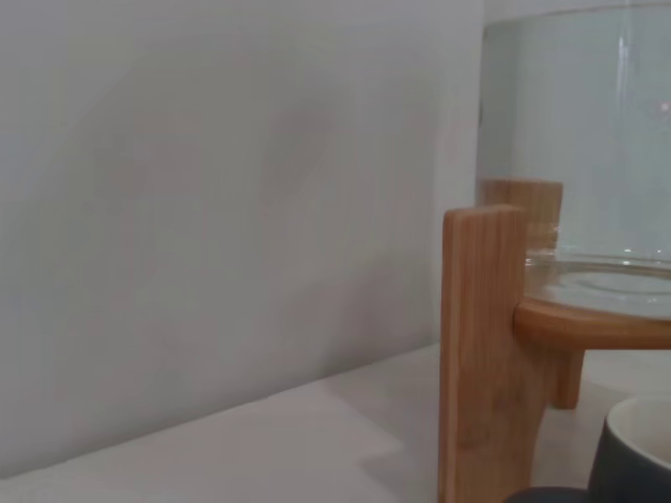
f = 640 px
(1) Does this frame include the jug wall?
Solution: yes
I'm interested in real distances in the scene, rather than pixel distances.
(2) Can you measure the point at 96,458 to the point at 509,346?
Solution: 8.9 in
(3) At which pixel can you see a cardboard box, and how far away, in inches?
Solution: not in this picture
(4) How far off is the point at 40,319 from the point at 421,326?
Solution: 11.2 in
